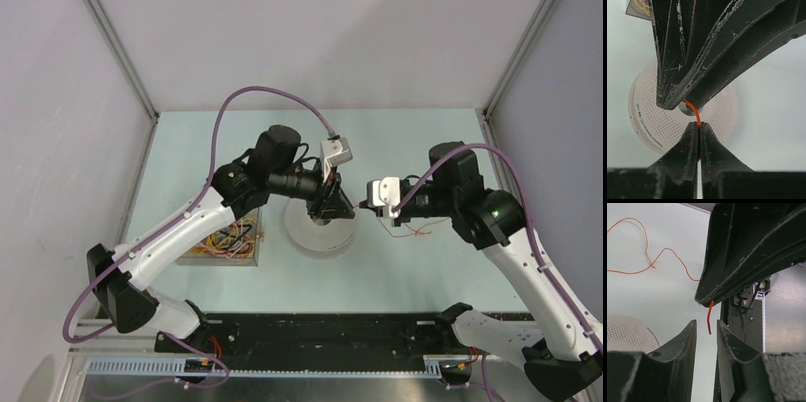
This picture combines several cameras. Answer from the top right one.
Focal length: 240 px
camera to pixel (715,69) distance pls 14.3 cm.
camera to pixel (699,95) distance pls 15.3 cm.
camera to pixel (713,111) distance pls 43.9 cm.
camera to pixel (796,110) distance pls 64.2 cm.
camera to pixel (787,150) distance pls 59.8 cm.
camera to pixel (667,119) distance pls 39.5 cm.
